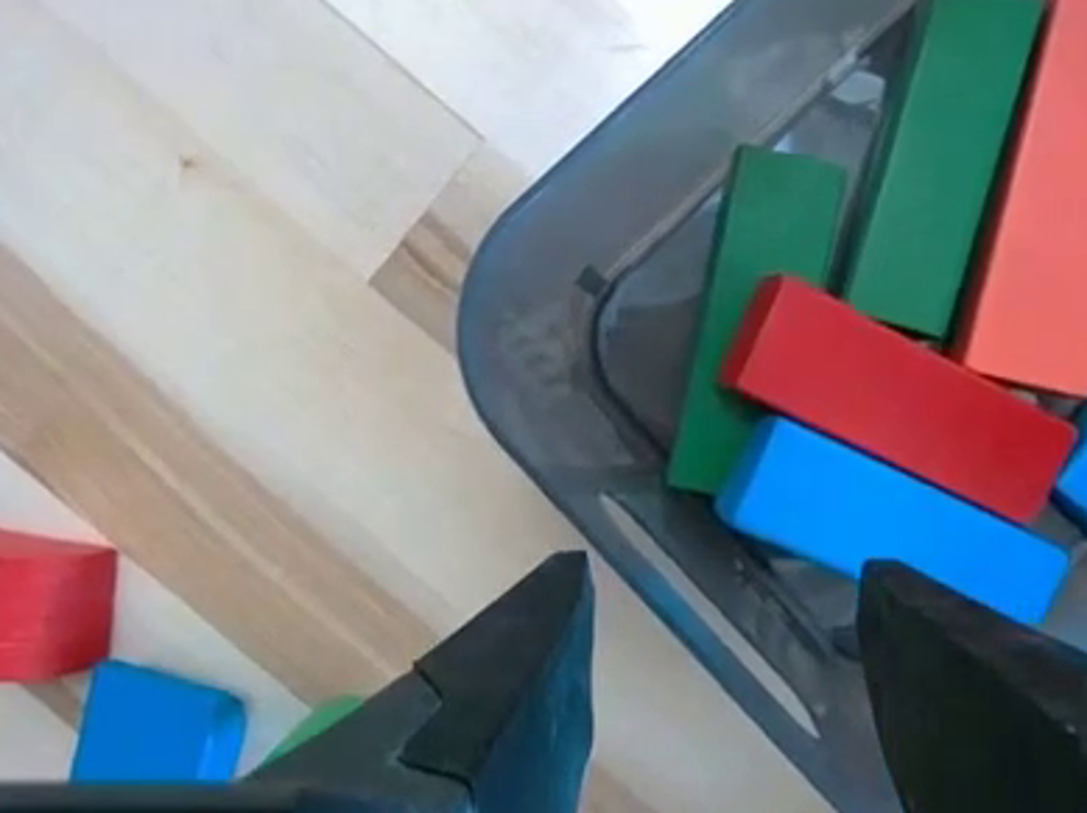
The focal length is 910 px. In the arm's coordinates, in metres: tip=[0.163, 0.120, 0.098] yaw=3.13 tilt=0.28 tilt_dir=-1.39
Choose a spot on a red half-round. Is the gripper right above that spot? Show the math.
Red half-round: pixel (20, 602)
Going straight down, the gripper lands at: (716, 497)
Error right in the image ≈ -0.156 m
Error up in the image ≈ -0.026 m
Image right, in the arm's axes = (cos(yaw), sin(yaw)) = (cos(3.13), sin(3.13)) = (-1.000, 0.012)
Image up, in the arm's axes = (-sin(yaw), cos(yaw)) = (-0.012, -1.000)
Move = error right * image right + error up * image up = -0.156 * (-1.000, 0.012) + (-0.026) * (-0.012, -1.000) = (0.156, 0.024) m
Target = tip + move = (0.163, 0.120) + (0.156, 0.024) = (0.319, 0.144) m
Distance to move = sqrt(0.156^2 + 0.024^2) = 0.158 m
Lined up (within 0.02 m)? 0.158 >= 0.02, so no
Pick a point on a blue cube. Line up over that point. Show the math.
Blue cube: pixel (157, 727)
Going straight down, the gripper lands at: (716, 497)
Error right in the image ≈ -0.124 m
Error up in the image ≈ -0.054 m
Image right, in the arm's axes = (cos(yaw), sin(yaw)) = (cos(3.13), sin(3.13)) = (-1.000, 0.012)
Image up, in the arm's axes = (-sin(yaw), cos(yaw)) = (-0.012, -1.000)
Move = error right * image right + error up * image up = -0.124 * (-1.000, 0.012) + (-0.054) * (-0.012, -1.000) = (0.125, 0.053) m
Target = tip + move = (0.163, 0.120) + (0.125, 0.053) = (0.288, 0.173) m
Distance to move = sqrt(0.125^2 + 0.053^2) = 0.136 m
Already lined up (within 0.02 m)? 0.136 >= 0.02, so no
